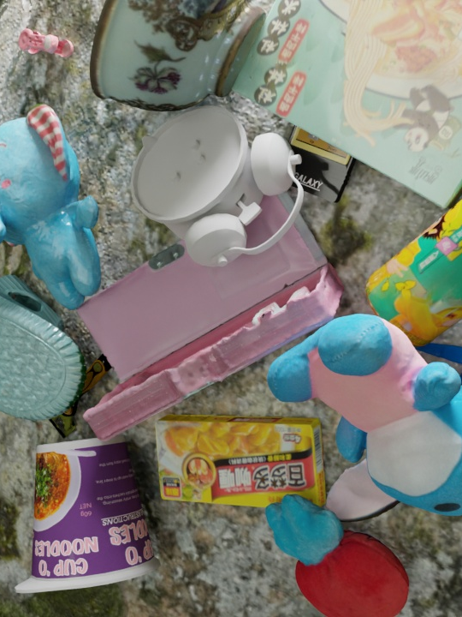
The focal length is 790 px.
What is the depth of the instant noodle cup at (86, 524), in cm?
72.3
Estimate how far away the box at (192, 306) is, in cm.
65.4
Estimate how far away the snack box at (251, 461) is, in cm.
69.5
